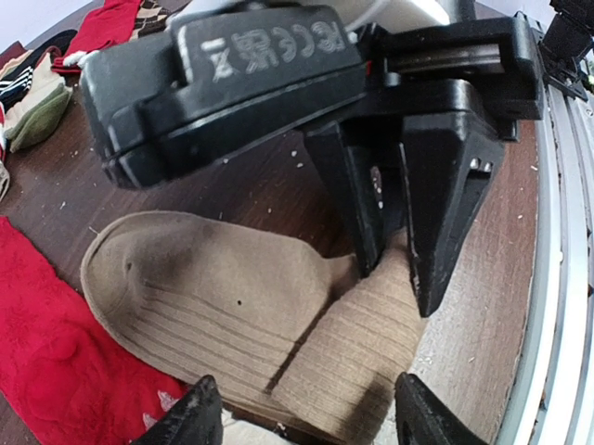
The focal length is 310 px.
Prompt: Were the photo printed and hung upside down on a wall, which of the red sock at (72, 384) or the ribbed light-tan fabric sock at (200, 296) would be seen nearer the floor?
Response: the ribbed light-tan fabric sock

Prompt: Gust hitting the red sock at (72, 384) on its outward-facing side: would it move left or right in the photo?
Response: right

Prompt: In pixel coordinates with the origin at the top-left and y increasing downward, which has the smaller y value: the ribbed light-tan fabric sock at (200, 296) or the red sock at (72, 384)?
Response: the ribbed light-tan fabric sock

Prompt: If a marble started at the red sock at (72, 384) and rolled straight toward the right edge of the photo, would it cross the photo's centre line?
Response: yes

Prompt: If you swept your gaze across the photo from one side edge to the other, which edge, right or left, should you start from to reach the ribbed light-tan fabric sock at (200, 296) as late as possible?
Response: right

